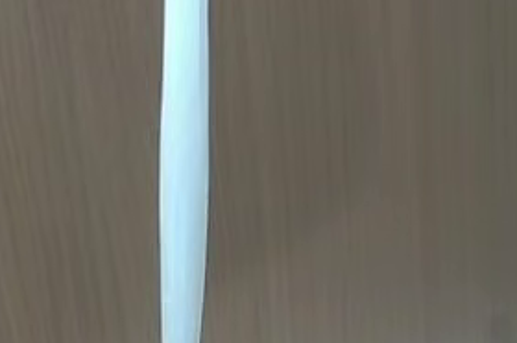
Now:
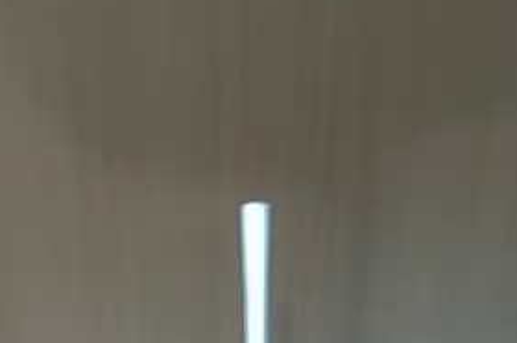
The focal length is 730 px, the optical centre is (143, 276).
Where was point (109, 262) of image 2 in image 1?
out of view
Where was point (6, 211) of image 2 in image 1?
out of view
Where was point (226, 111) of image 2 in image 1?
[12, 329]
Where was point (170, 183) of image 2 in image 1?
out of view
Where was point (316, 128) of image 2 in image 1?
[104, 322]
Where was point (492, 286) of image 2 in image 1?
out of view
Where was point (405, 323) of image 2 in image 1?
out of view
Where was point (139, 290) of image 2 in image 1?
out of view
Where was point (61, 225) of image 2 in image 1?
out of view
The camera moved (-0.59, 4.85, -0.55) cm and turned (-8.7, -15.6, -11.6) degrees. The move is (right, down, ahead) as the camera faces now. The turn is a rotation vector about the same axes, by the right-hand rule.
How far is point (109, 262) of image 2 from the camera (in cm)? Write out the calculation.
In image 1: out of view, so can't triangulate
Depth: about 36.2 cm
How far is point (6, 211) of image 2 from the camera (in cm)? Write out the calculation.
In image 1: out of view, so can't triangulate
Depth: about 33.5 cm
